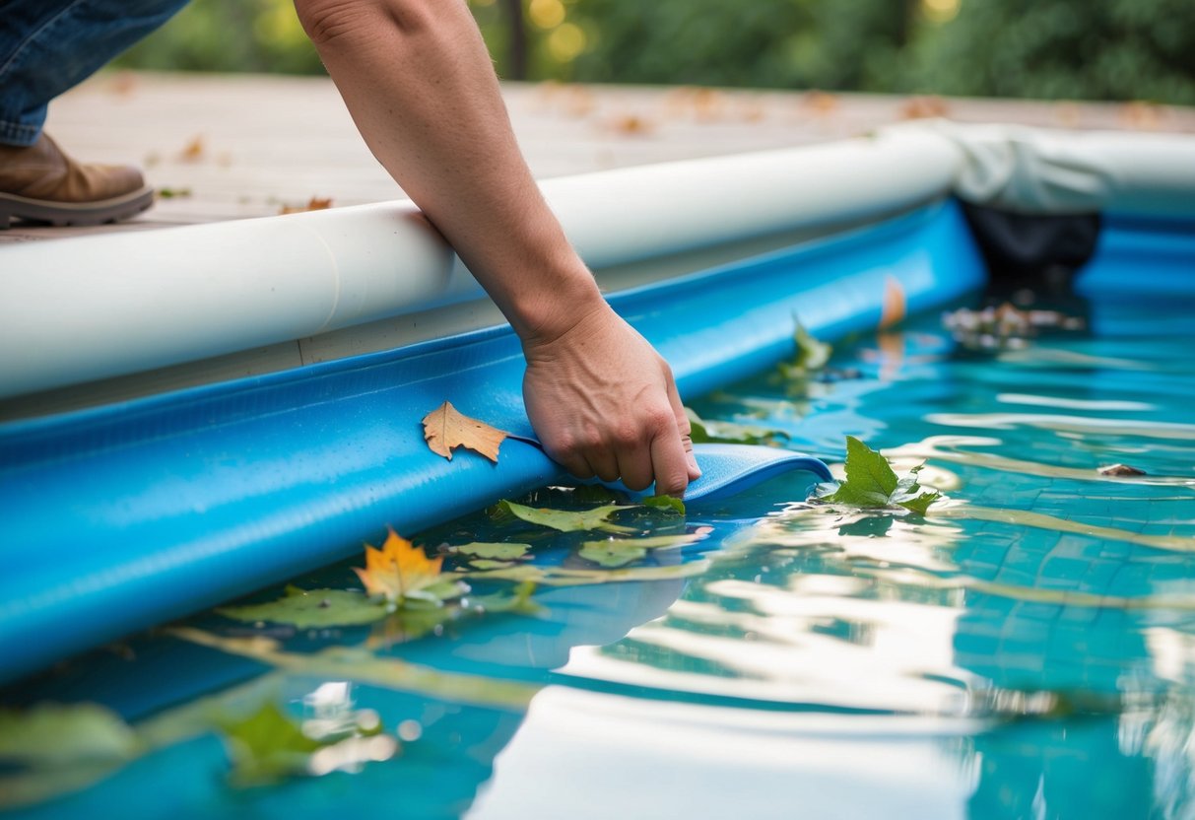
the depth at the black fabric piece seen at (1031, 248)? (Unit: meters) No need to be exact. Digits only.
3.7
